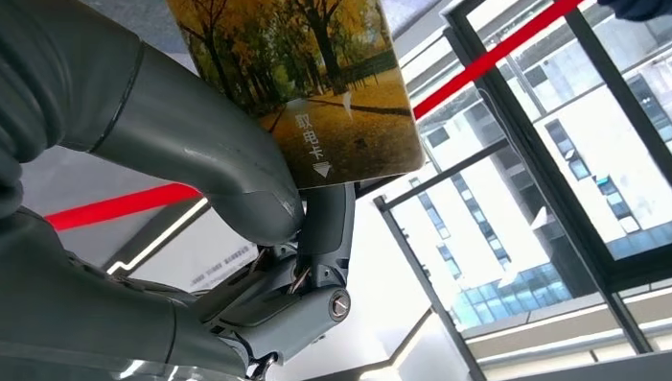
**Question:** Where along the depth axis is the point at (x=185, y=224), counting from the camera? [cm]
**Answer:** about 410.5 centimetres

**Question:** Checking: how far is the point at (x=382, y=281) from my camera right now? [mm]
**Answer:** about 3868 millimetres

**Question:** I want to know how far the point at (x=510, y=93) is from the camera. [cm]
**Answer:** about 362.4 centimetres

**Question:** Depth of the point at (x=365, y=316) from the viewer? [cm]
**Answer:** about 351.1 centimetres

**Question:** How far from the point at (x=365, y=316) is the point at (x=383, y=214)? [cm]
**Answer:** about 135.2 centimetres

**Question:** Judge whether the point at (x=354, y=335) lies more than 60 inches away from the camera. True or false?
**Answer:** true

